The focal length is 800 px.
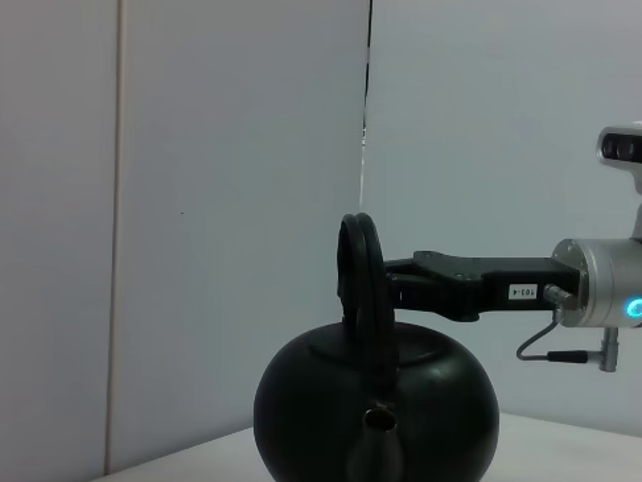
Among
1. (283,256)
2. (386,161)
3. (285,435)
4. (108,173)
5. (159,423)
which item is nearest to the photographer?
(285,435)

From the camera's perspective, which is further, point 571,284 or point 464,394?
point 571,284

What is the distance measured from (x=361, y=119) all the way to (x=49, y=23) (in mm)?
447

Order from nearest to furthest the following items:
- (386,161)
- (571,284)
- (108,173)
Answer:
(571,284) → (108,173) → (386,161)

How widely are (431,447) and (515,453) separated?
372 mm

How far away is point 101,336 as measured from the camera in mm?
627

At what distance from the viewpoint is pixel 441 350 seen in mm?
427

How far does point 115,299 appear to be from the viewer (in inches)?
25.01

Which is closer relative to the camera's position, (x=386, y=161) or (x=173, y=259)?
(x=173, y=259)

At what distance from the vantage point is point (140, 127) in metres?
0.648

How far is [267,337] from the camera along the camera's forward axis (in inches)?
32.05

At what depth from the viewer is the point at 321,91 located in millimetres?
869

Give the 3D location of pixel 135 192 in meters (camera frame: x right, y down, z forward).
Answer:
(-0.148, -0.039, 0.647)

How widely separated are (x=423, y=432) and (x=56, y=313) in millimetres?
315

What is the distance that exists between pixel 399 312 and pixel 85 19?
507mm

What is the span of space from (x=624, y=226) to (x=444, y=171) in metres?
0.202

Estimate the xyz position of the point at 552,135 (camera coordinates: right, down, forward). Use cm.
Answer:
(24.3, -11.1, 85.0)

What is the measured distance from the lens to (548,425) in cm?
84.5

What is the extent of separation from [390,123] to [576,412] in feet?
1.257

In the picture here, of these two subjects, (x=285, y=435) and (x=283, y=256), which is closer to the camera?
(x=285, y=435)

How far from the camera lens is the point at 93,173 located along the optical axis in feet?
2.001

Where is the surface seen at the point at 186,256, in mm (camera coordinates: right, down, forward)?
(-117, 14, 702)

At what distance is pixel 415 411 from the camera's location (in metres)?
0.397
